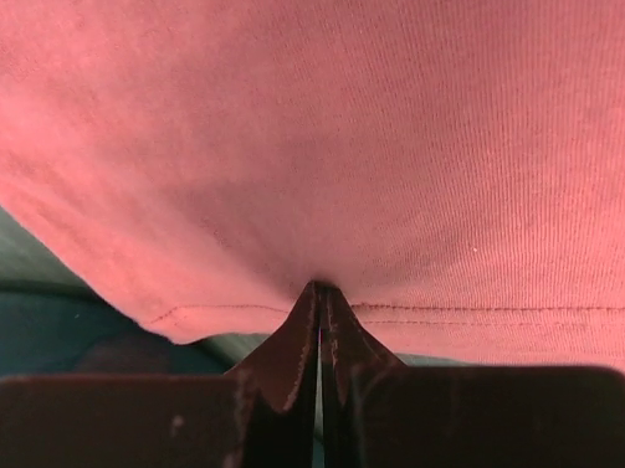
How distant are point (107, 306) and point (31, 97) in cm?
11.8

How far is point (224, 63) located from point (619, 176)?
7.4cm

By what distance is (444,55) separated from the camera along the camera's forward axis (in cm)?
7.6

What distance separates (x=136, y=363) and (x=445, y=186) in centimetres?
15.0

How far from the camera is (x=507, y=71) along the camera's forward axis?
0.07 m

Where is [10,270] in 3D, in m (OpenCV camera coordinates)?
(-0.141, 0.017, 0.233)

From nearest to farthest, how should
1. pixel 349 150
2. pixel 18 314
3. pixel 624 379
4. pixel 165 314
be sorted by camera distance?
pixel 624 379
pixel 349 150
pixel 165 314
pixel 18 314

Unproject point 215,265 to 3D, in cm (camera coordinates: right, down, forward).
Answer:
(-3.0, 1.0, 15.3)

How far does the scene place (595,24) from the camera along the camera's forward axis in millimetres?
65

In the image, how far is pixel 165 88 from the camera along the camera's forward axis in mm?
101

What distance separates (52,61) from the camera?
103 mm

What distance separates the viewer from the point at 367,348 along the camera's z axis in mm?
91

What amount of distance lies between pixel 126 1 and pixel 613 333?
0.13 m

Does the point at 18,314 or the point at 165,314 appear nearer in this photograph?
the point at 165,314

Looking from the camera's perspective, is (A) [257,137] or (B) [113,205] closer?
(A) [257,137]

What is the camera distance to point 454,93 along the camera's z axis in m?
0.08

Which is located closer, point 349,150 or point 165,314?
point 349,150

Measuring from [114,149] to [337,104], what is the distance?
6.2cm

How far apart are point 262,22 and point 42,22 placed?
4.6 centimetres

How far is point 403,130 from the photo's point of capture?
0.09 m

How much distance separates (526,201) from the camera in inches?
3.69

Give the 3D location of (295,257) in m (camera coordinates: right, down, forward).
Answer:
(-0.005, 0.007, 0.136)

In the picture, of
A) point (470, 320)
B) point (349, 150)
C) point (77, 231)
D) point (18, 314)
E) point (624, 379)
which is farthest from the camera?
point (18, 314)
